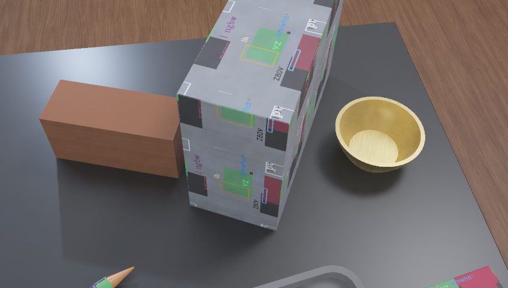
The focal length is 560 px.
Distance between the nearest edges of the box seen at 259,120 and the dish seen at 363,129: 3.0 cm
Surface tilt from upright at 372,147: 90°
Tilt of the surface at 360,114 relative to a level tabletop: 64°
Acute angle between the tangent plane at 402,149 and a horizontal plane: 59°
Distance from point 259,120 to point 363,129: 26.4 cm
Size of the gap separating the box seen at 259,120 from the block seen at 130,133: 2.7 cm
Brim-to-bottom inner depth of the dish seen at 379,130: 3.8 cm
